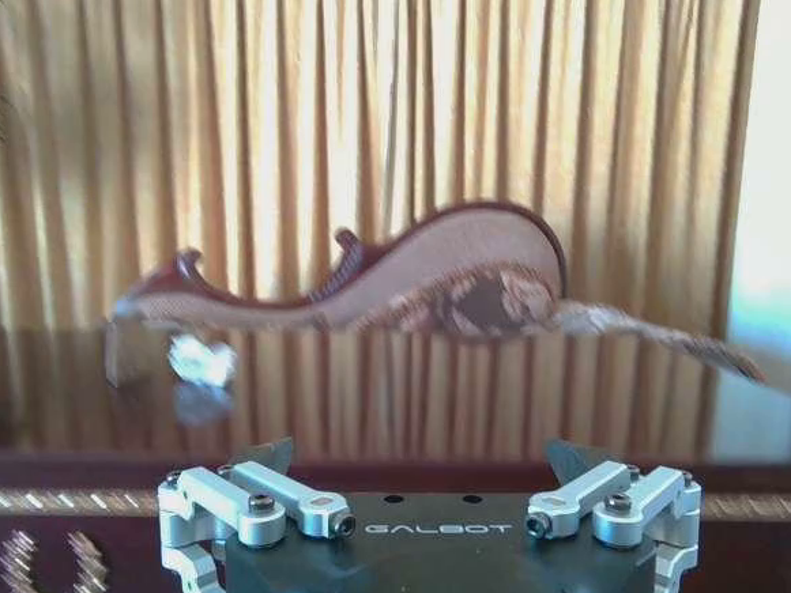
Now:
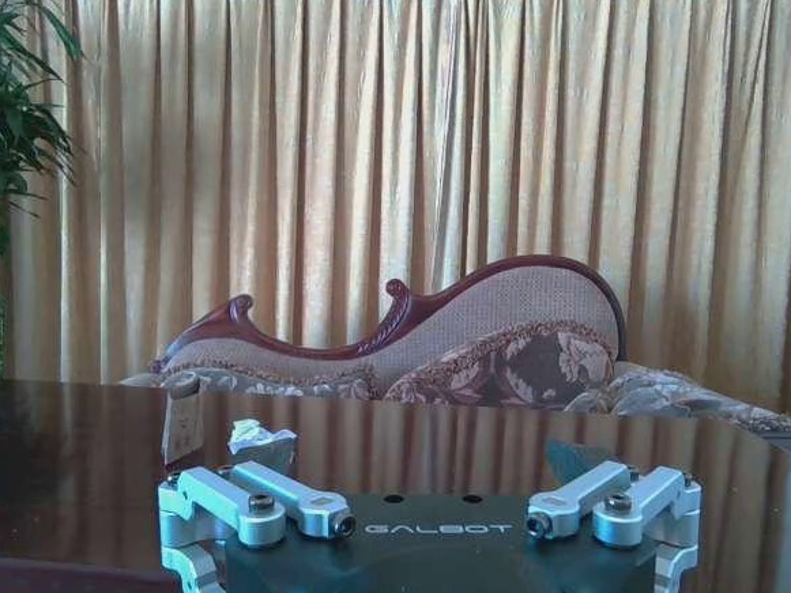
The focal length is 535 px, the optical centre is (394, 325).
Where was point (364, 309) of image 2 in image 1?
[314, 259]
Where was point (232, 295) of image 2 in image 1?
[180, 251]
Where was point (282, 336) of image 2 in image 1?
[233, 289]
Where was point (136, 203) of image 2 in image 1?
[71, 159]
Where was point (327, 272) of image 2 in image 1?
[276, 225]
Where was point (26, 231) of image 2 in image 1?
out of view
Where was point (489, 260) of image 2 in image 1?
[437, 206]
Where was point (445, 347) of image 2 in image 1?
[394, 292]
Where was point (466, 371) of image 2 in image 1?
[414, 314]
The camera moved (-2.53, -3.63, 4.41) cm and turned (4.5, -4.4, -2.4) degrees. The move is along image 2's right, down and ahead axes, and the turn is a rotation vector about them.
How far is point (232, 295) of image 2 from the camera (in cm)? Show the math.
Match in image 1: (180, 251)
Lens distortion: small
With the camera's turn undone = (180, 251) rotated by (-4.5, 4.4, 2.4) degrees = (230, 287)
Shift in y = 287 - 295 = -8 px, too small to triangulate
Estimated depth ≈ 248.5 cm
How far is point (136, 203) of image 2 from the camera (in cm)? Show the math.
Match in image 1: (71, 159)
Lens distortion: small
With the camera's turn undone = (71, 159) rotated by (-4.5, 4.4, 2.4) degrees = (137, 198)
Shift in y = 198 - 203 = -5 px, too small to triangulate
Estimated depth ≈ 245.2 cm
